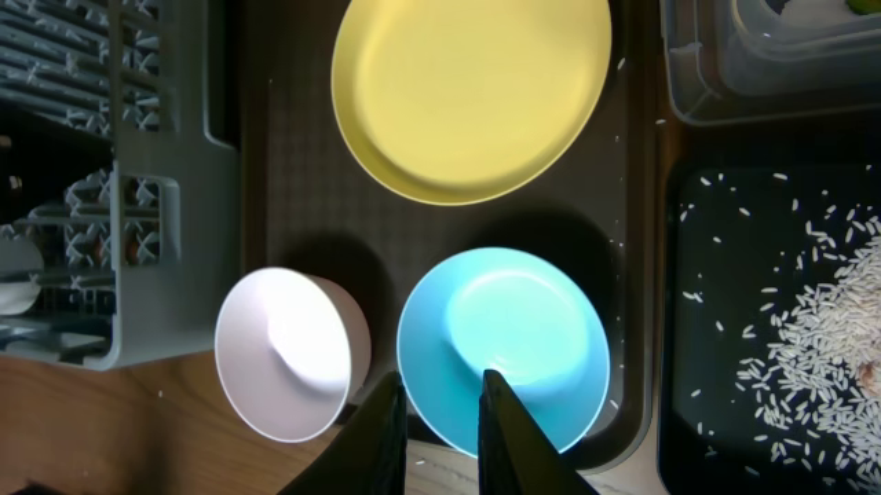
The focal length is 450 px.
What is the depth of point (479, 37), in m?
0.29
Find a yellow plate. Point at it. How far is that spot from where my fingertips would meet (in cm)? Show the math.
Where the fingertips would meet: at (435, 409), depth ≈ 9.5 cm
Yellow plate: at (468, 90), depth ≈ 29.6 cm
Ahead = object depth − fingertip depth = 29.6 − 9.5 = 20.1 cm
Right of the fingertips ≈ 2.2 cm
Down from the fingertips ≈ -13.8 cm
Total distance = √(ahead² + right² + down²) = √(20.1² + 2.2² + (-13.8)²) = 24.5 cm
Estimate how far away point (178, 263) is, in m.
0.33
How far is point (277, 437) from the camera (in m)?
0.31
